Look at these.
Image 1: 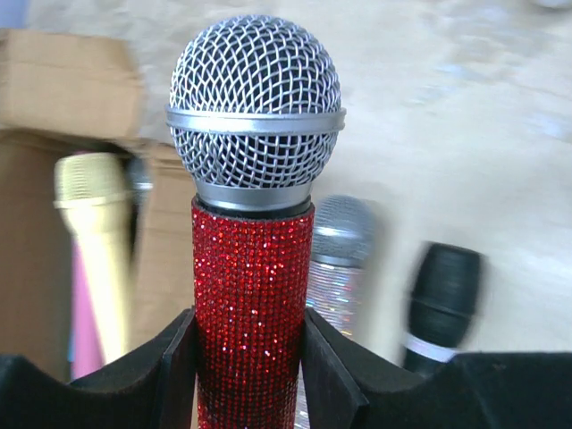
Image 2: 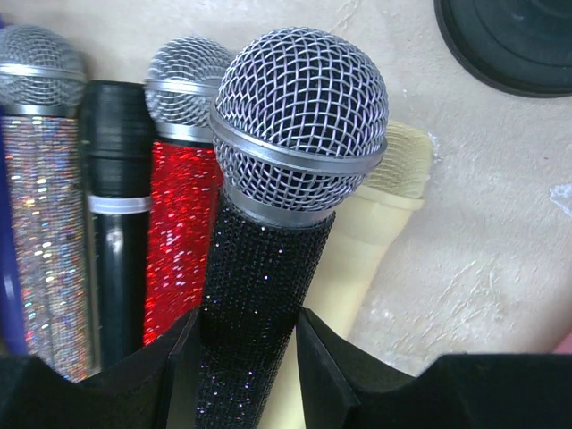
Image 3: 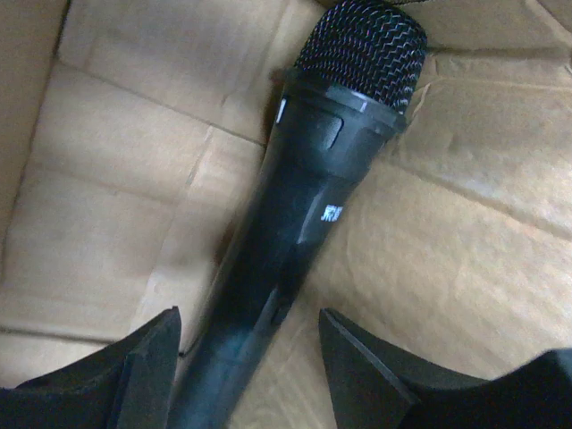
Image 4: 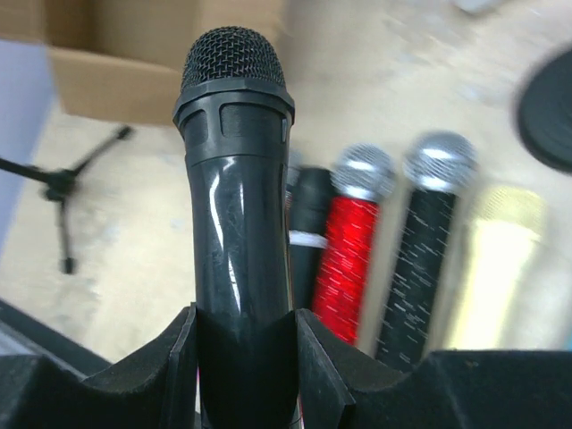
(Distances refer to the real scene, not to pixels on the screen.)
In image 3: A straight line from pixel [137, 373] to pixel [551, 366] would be 7.7 cm long.
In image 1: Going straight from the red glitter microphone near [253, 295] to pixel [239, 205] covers 2.5 cm.
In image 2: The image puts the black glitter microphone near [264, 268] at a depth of 11.5 cm.
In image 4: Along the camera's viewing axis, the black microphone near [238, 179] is 13.3 cm out.
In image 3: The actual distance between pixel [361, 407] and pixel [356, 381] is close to 0.6 cm.
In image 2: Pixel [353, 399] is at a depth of 6.2 cm.
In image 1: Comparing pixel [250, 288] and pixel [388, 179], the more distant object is pixel [388, 179].
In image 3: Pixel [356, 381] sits 9.5 cm from the camera.
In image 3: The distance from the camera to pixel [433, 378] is 7.3 cm.
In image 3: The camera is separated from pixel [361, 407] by 9.0 cm.
